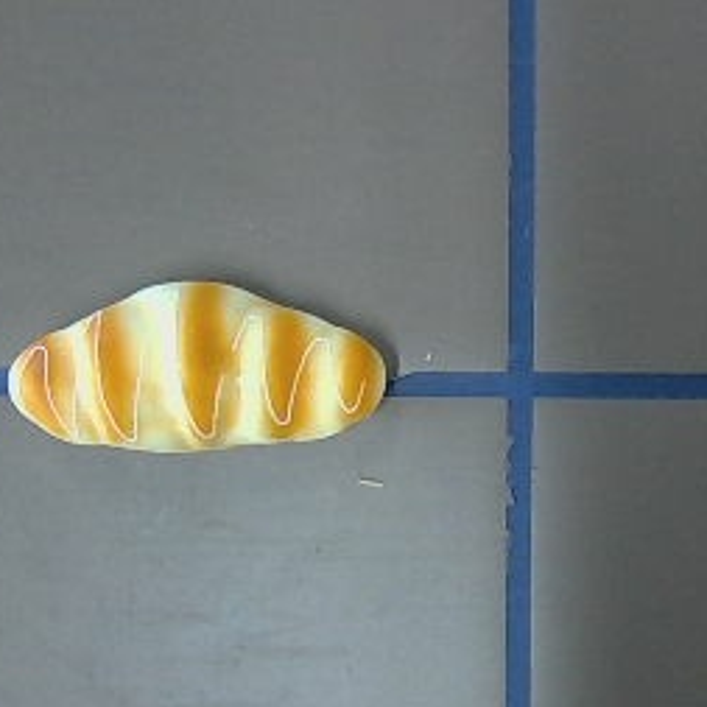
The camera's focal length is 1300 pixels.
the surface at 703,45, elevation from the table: 0mm
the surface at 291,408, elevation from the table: 27mm
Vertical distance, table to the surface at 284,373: 28mm
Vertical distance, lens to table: 488mm
